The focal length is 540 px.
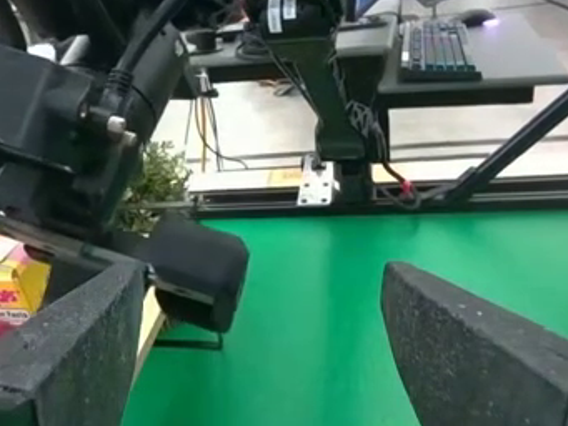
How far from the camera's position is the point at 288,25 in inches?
20.71

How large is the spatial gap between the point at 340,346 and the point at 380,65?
29.33 inches

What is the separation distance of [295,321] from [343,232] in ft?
0.64

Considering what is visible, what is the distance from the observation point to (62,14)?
20.9 cm

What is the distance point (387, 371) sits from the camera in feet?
1.79

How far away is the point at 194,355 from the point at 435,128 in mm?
2761

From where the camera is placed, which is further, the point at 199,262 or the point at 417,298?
the point at 199,262

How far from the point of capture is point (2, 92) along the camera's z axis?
0.532 feet

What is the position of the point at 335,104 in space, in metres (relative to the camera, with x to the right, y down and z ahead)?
(0.061, -0.134, 0.672)

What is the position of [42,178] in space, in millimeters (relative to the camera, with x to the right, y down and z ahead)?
(-95, -13, 201)

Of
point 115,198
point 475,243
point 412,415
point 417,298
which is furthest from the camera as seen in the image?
point 475,243

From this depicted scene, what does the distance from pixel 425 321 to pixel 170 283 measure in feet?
0.41

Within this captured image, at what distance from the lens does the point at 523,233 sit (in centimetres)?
73.3

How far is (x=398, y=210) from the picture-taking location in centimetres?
80.6

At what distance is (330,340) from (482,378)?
0.53m

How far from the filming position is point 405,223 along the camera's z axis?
77.8 cm

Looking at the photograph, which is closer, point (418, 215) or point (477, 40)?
point (418, 215)

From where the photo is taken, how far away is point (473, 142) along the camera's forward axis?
9.515ft

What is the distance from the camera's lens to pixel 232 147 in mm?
3344

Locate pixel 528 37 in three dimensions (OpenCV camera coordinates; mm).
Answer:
(581, -423, 1353)

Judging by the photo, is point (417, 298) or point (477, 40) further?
point (477, 40)

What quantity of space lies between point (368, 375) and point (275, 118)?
3236 mm

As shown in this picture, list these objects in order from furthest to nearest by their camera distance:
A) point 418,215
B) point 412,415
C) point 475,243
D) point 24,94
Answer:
1. point 418,215
2. point 475,243
3. point 412,415
4. point 24,94
